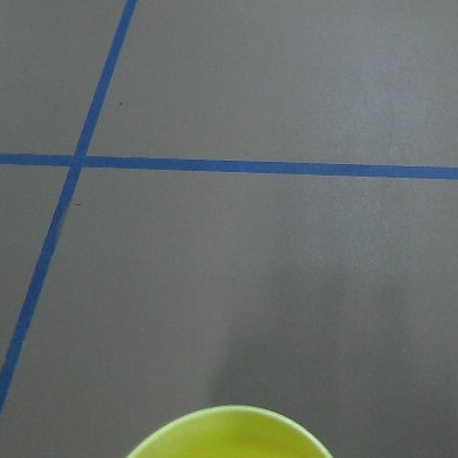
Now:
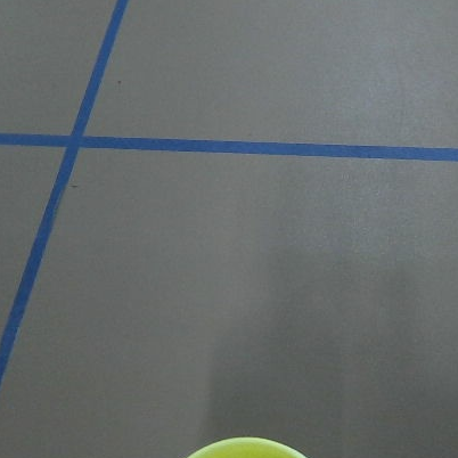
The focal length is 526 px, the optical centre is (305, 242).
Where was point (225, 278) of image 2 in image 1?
[222, 292]
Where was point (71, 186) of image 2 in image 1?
[74, 204]
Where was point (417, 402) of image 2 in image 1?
[406, 410]
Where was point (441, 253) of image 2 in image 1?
[429, 267]
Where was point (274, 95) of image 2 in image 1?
[269, 116]
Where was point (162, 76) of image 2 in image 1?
[162, 98]
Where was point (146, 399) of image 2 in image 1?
[147, 409]
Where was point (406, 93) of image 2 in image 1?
[395, 115]
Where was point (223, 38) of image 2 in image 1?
[220, 61]
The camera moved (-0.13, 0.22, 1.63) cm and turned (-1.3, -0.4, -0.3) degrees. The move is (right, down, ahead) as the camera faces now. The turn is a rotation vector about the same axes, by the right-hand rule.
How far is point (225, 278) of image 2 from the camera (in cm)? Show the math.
In image 1: (222, 292)
Lens distortion: small
Corrected for the turn = (222, 292) rotated by (1.3, 0.4, 0.3) degrees = (226, 280)
Shift in y = 280 - 278 = 2 px, too small to triangulate
Depth ~ 34.3 cm
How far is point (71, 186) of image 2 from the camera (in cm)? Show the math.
In image 1: (74, 204)
Lens distortion: small
Corrected for the turn = (74, 204) rotated by (1.3, 0.4, 0.3) degrees = (78, 191)
Shift in x = 78 - 71 = 7 px, too small to triangulate
Depth ~ 38.2 cm
